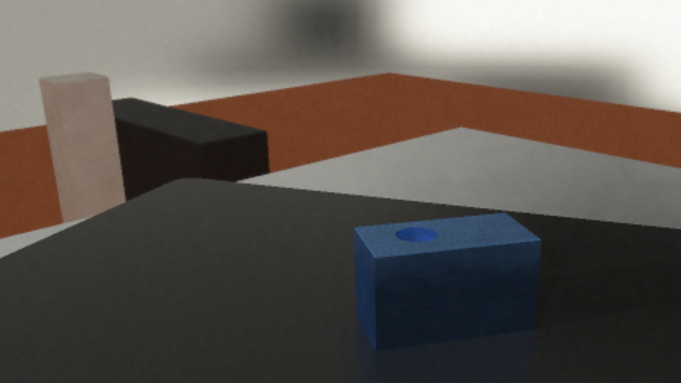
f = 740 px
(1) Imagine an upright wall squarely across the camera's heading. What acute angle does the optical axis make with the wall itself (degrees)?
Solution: 73°.
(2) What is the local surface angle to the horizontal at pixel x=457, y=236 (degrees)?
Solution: 0°.
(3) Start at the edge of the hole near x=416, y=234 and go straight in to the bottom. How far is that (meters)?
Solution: 0.003 metres.
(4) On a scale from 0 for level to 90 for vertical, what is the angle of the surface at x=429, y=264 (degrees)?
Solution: 90°.
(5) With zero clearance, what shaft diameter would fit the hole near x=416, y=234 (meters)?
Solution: 0.016 metres.
